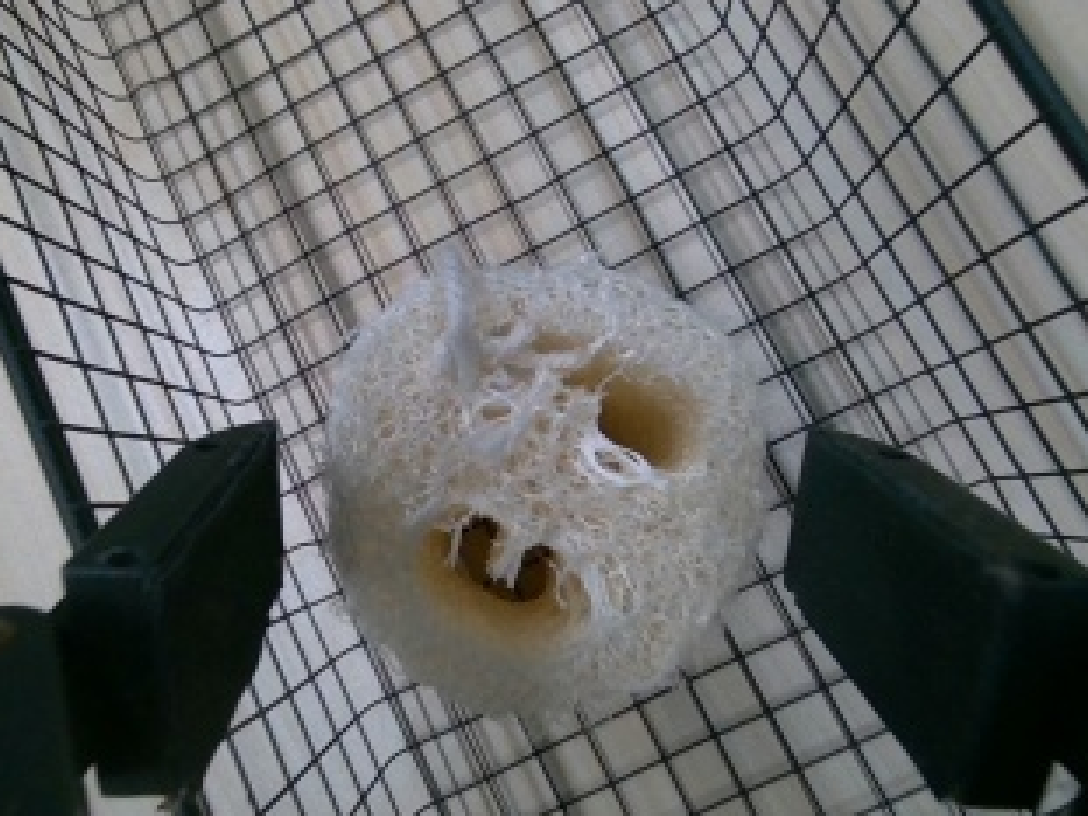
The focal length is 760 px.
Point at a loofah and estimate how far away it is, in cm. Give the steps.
Pixel: (544, 509)
Edges: (549, 271), (549, 716)
Apparent size = 716 - 271 = 445 px
Real size ≈ 5.8 cm
Distance from the camera = focal length · real size / apparent size = 760 · 5.8 / 445 = 9.9 cm
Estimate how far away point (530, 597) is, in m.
0.104
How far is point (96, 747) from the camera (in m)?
0.066
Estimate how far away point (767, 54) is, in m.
0.179
